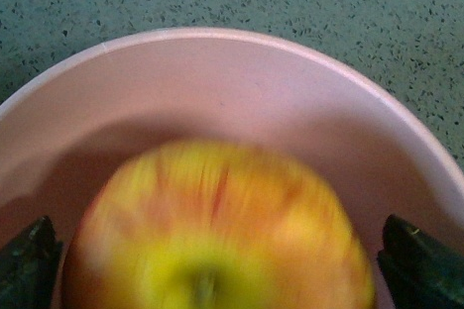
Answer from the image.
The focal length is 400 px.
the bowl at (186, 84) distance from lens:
11 cm
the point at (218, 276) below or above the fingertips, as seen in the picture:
below
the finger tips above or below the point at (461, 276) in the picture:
above
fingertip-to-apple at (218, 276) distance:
3 cm
